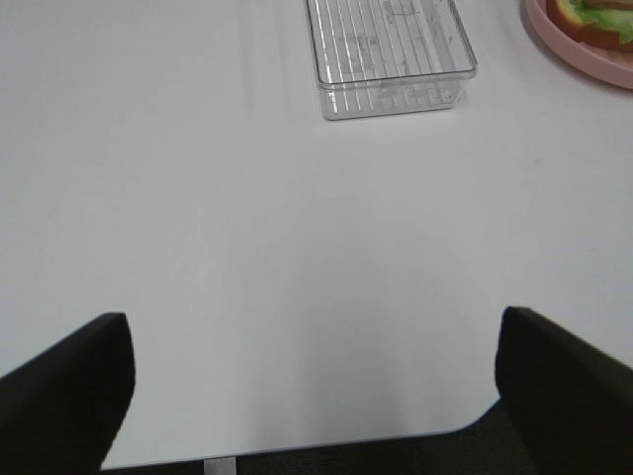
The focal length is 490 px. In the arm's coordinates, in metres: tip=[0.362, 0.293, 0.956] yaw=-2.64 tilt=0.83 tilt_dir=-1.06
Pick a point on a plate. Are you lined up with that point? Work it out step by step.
Plate: at (611, 66)
Spot straight below the gripper: (306, 418)
Gap right in the picture ≈ 0.263 m
Gap up in the picture ≈ 0.288 m
Picture right, in the arm's axes = (cos(yaw), sin(yaw)) = (cos(-2.64), sin(-2.64)) = (-0.877, -0.481)
Picture up, in the arm's axes = (-sin(yaw), cos(yaw)) = (0.481, -0.877)
Move = gap right · picture right + gap up · picture up = 0.263 · (-0.877, -0.481) + 0.288 · (0.481, -0.877) = (-0.092, -0.379) m
Target = tip + move = (0.362, 0.293) + (-0.092, -0.379) = (0.270, -0.086) m
Length of the move = √((-0.092)² + (-0.379)²) = 0.390 m
Lined up (within 0.02 m)? 0.390 ≥ 0.02, so no
